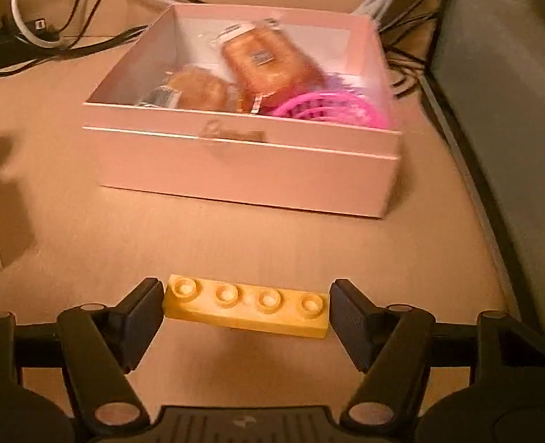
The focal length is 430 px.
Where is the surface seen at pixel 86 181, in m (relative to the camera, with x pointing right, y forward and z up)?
(-0.136, 0.294, 0.028)

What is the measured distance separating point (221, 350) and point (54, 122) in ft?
0.838

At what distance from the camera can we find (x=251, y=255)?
0.263 meters

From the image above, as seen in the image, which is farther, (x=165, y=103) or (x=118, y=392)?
(x=165, y=103)

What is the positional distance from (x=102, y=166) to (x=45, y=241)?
2.54 inches

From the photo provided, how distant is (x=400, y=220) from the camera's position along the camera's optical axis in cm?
29.4

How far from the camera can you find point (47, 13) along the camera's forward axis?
438 millimetres

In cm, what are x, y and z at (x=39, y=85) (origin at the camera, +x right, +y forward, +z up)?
(-23.8, 38.0, 13.8)

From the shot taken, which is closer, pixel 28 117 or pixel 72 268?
pixel 72 268

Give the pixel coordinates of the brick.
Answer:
(247, 309)

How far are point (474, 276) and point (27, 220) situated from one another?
12.02 inches

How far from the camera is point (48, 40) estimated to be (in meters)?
0.420

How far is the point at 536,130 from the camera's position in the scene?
8.62 inches

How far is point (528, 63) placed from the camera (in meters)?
0.226

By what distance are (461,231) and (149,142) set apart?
0.735 ft

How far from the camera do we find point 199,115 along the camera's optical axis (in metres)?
0.242

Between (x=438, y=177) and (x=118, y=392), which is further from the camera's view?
(x=438, y=177)

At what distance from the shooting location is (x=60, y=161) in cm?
30.5
